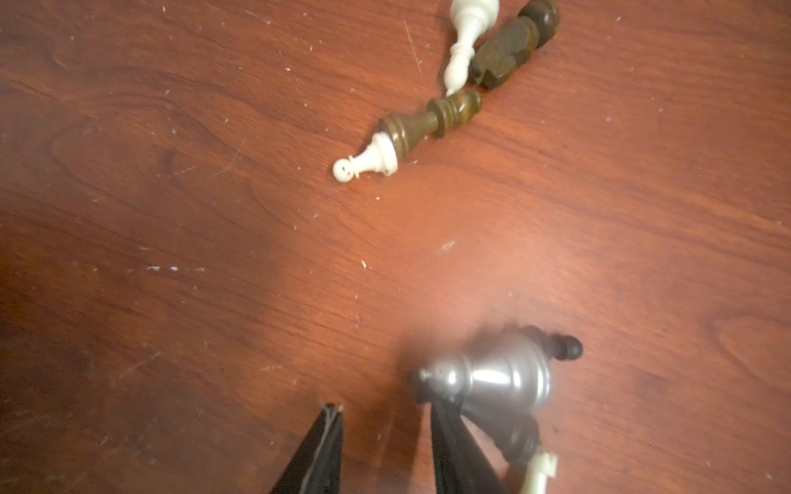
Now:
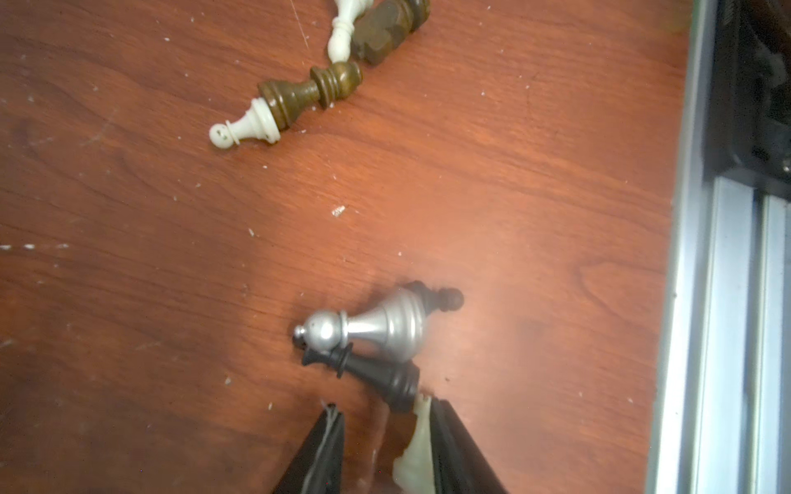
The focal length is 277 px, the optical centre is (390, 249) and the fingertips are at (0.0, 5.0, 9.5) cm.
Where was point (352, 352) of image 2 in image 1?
[470, 397]
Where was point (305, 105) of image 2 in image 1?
[422, 136]
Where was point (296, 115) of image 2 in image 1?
[412, 147]
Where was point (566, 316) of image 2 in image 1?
[695, 374]
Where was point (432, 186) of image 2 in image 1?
[547, 222]
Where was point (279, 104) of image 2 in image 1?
[401, 139]
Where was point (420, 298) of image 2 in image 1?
[541, 349]
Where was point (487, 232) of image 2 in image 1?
[607, 275]
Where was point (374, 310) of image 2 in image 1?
[493, 358]
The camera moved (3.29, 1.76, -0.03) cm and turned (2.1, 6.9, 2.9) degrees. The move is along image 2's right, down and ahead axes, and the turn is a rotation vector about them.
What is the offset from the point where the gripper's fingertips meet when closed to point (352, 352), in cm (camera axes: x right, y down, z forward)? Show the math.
In image 1: (470, 397)
Lens distortion: small
With the camera's turn undone = (470, 397) rotated by (-2.1, -6.9, -2.9) degrees = (444, 402)
Shift in x = 444 − 352 = 92 px
Pixels from centre = 444 − 390 = 54 px
Depth = (focal length × move right − pixels from centre × move ahead) ÷ shift = (277 × 3.29 − 54 × (-0.03)) ÷ 92 = (911.33 − (-1.62)) ÷ 92 = 912.95 ÷ 92 = 9.9 cm
Right of the camera ≈ -1.4 cm
Down from the camera ≈ 3.4 cm
From the fingertips = (right, down, depth) − fingertips = (-1.4, 3.4, 9.9) − (0.0, 5.0, 9.5) = (-1.4, -1.6, 0.4) cm
Between the fingers? maybe
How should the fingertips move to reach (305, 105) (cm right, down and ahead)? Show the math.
In image 1: (422, 136)
Lens distortion: small
With the camera's turn undone = (422, 136) rotated by (-2.1, -6.9, -2.9) degrees = (383, 148)
Shift in x = 383 − 305 = 78 px
Pixels from centre = 383 − 390 = -7 px
Depth = (focal length × move right − pixels from centre × move ahead) ÷ shift = (277 × 3.29 − (-7) × (-0.03)) ÷ 78 = (911.33 − 0.21) ÷ 78 = 911.12 ÷ 78 = 11.7 cm
Right of the camera ≈ -3.6 cm
Down from the camera ≈ -5.7 cm
From the fingertips = (right, down, depth) − fingertips = (-3.6, -5.7, 11.7) − (0.0, 5.0, 9.5) = (-3.6, -10.7, 2.2) cm
Between the fingers? no
